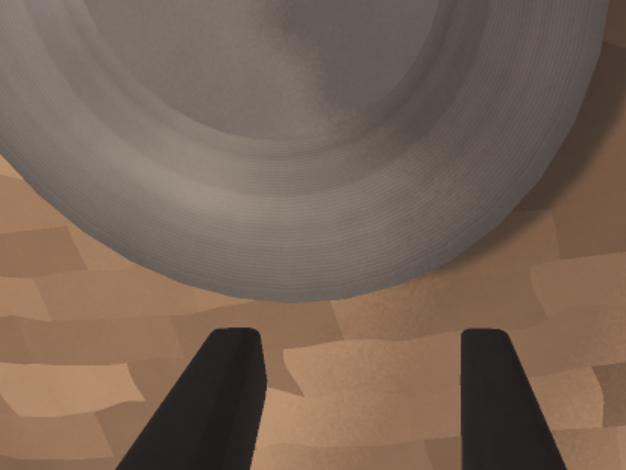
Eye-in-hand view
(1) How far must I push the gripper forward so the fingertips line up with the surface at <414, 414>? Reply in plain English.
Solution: Around 9.2cm forward.
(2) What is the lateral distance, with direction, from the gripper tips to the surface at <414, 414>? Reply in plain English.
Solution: 0.2cm right.
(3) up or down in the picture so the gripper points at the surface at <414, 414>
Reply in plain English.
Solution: Looks like down.
